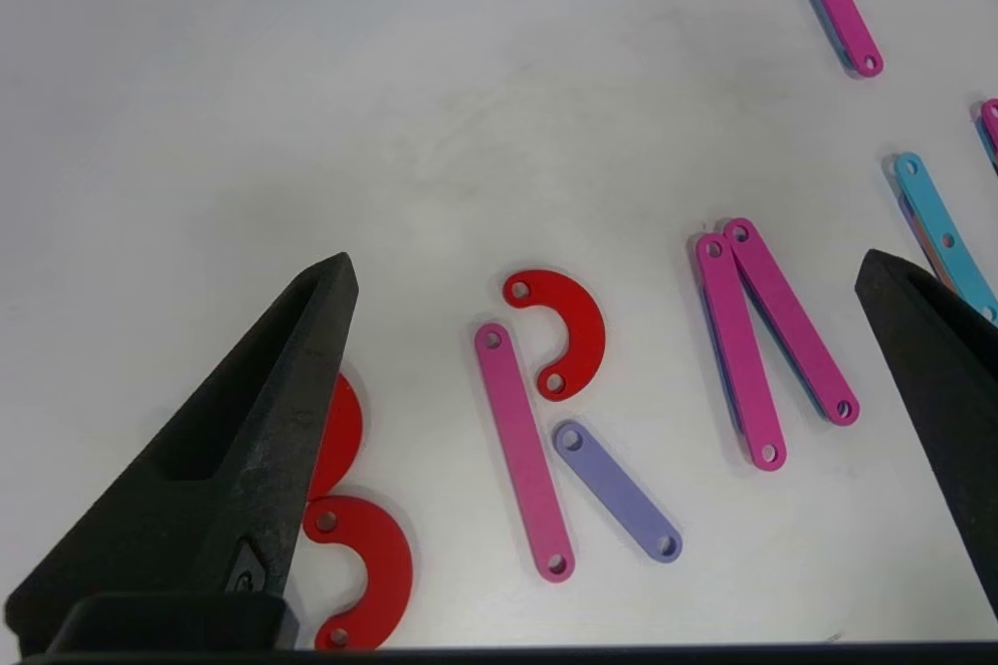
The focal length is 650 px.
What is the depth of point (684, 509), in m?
0.335
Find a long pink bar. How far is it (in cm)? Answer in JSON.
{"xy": [784, 311], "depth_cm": 35.7}
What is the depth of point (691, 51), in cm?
39.0
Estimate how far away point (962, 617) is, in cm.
35.9
